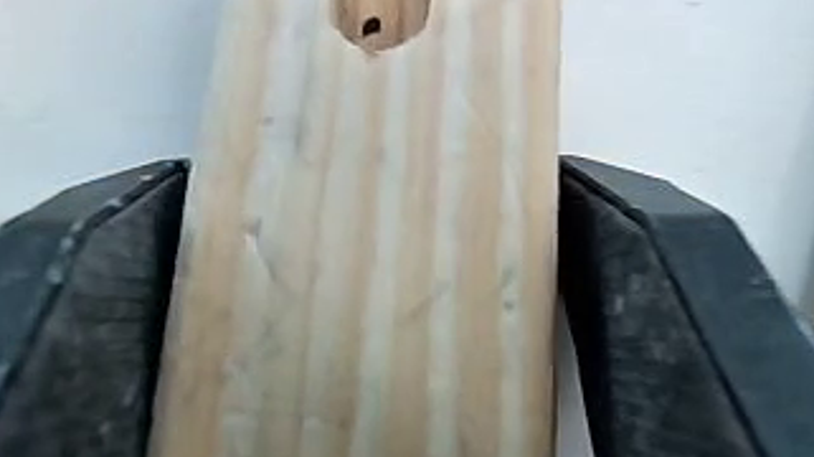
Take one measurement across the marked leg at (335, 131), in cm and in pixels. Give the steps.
Actual size ≈ 4.0 cm
Opposite edges: (205, 129), (557, 135)
Size in pixels = √((557 − 205)² + (135 − 129)²) = 352 px
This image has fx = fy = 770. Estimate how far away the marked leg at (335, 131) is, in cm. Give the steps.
Distance = focal length × actual size ÷ size in pixels = 770 × 4.0 ÷ 352 = 8.8 cm
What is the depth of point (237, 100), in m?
0.091
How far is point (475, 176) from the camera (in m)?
0.084
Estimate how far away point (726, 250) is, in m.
0.068
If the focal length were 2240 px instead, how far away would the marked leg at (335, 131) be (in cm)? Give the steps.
Distance = focal length × actual size ÷ size in pixels = 2240 × 4.0 ÷ 352 = 25.5 cm
